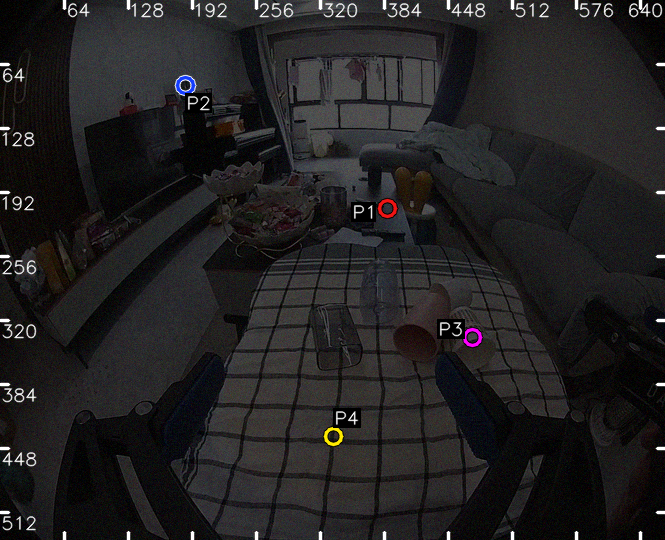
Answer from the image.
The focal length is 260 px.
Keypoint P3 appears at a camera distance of 32.6 centimeters.
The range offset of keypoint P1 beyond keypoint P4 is 84.2 centimeters.
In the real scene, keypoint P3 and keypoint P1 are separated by 91.3 centimeters, point to point.
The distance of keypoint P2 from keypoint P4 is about 286.2 centimeters.
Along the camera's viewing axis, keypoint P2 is 161.5 centimeters out.
